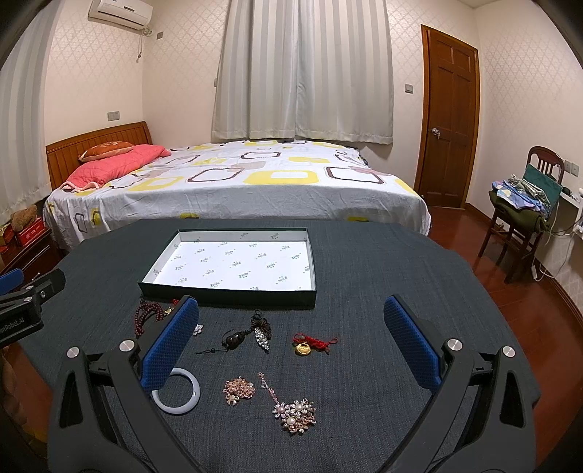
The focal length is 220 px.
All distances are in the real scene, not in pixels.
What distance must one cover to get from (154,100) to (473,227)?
3586 millimetres

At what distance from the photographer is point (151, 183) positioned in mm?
840

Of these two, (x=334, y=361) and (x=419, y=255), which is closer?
(x=334, y=361)

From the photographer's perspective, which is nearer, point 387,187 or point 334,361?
point 334,361

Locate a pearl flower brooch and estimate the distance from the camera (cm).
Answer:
(296, 413), 19.0 cm

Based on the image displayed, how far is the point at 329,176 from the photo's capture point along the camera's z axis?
791 millimetres

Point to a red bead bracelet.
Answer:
(144,316)

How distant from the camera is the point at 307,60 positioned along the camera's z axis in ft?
4.916

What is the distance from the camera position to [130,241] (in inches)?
21.64

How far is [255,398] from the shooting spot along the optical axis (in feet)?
0.706

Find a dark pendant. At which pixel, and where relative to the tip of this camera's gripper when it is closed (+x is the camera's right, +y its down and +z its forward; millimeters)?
[233,341], offset (-82, 112, 151)

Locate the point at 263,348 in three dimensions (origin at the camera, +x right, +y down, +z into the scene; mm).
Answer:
(-38, 159, 285)

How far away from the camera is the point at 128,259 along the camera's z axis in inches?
18.24

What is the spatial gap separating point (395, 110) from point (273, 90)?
1.147 meters

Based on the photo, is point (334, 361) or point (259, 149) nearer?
point (334, 361)

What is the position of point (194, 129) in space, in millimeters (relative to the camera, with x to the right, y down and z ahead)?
(-964, -1048, 1908)

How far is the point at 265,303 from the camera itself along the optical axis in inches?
13.84

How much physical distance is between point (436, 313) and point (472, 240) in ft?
5.949

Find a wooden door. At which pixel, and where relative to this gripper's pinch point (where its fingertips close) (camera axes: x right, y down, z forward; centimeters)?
(450, 120), offset (162.5, -120.7, 151.2)

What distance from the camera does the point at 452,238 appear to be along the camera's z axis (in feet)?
5.096

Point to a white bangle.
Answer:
(180, 395)

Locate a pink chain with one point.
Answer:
(238, 389)

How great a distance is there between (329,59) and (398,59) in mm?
691
